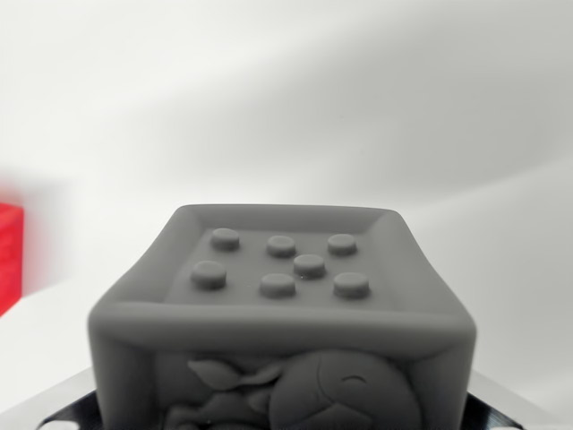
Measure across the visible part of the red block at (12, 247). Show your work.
Physical span ≈ 5.4 cm
Endpoints: (12, 204), (12, 305)
Apparent span = 305 - 204 = 101 px
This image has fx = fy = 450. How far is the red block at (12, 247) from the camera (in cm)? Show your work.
Distance = focal length · physical span / apparent span = 450 · 5.4 / 101 = 24.1 cm
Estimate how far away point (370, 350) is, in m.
0.069
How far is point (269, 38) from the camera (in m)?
0.210
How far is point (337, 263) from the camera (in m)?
0.088
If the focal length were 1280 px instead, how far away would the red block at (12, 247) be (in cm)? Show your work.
Distance = focal length · physical span / apparent span = 1280 · 5.4 / 101 = 68.4 cm
